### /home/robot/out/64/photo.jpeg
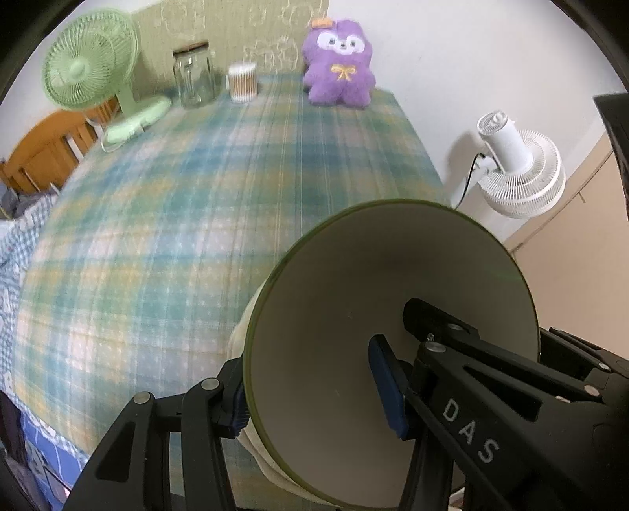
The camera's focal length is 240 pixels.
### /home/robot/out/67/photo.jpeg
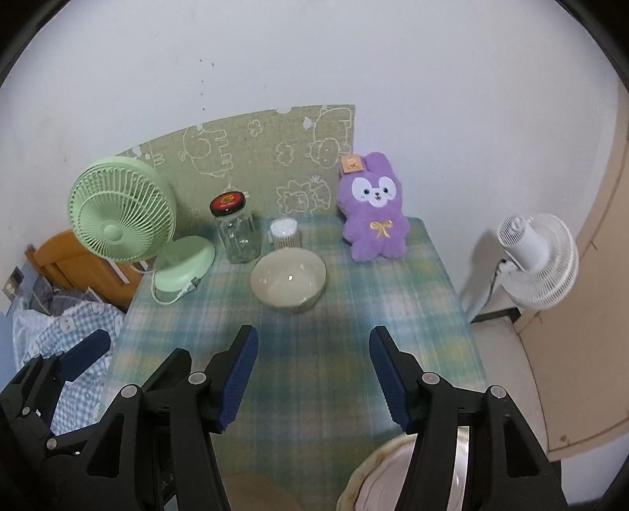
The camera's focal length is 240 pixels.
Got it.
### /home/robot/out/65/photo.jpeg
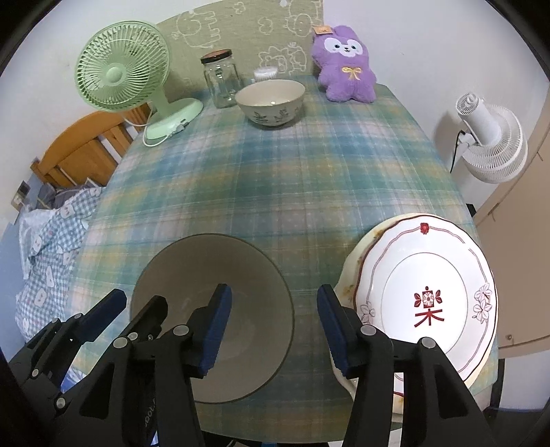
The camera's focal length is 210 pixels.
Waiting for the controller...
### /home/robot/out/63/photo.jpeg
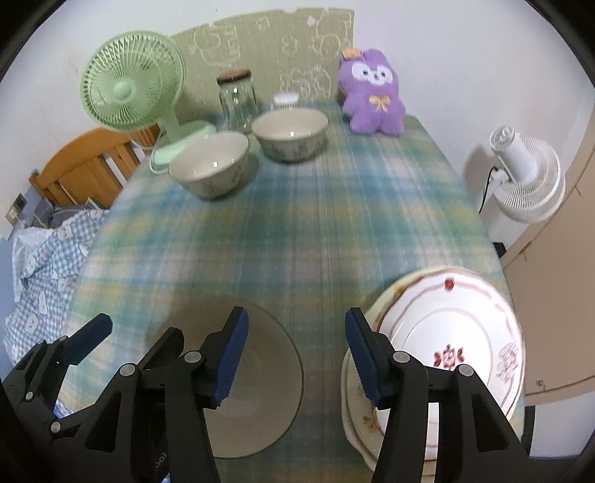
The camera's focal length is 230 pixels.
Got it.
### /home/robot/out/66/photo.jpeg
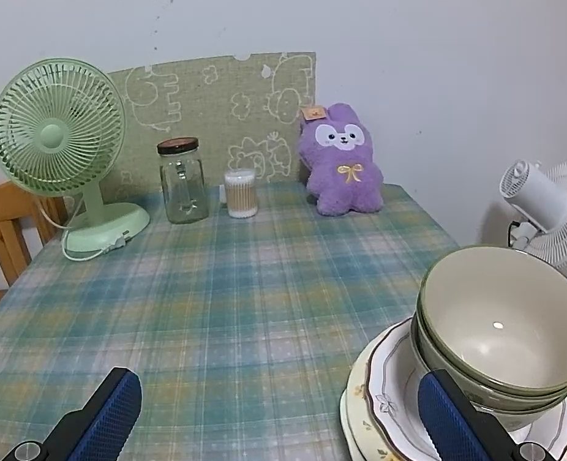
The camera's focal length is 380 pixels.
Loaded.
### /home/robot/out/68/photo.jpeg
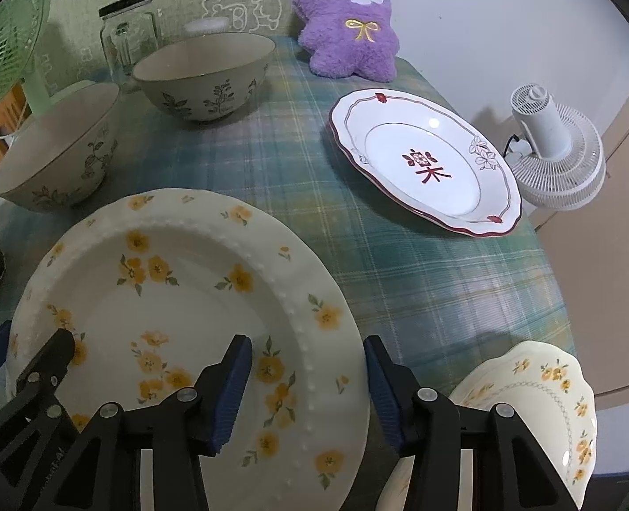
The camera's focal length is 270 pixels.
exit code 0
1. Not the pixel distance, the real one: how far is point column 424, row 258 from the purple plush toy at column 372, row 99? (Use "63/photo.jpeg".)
0.325 m
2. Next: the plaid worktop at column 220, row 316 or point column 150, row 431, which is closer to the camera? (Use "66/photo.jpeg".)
Point column 150, row 431
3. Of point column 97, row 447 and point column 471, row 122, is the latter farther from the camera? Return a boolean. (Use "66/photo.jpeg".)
True
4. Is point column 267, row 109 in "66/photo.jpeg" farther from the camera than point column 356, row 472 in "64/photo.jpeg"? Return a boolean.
True
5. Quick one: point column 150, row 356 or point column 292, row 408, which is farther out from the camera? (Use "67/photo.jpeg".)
Point column 150, row 356
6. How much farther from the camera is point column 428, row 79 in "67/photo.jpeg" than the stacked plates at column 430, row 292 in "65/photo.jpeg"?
0.164 m
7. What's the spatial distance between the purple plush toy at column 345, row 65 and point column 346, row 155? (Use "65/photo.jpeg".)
0.238 m
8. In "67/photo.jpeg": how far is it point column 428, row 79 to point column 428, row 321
0.468 m
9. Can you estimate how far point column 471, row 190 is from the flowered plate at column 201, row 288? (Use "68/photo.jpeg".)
0.225 m
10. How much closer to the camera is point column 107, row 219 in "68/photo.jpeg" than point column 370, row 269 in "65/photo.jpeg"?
0.043 m
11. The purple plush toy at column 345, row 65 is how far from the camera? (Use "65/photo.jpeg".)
0.321 m
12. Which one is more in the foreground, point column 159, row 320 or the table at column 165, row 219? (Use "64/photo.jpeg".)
Point column 159, row 320
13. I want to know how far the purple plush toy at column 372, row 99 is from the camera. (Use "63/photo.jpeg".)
0.354 m
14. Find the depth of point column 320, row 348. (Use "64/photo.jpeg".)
0.103 m
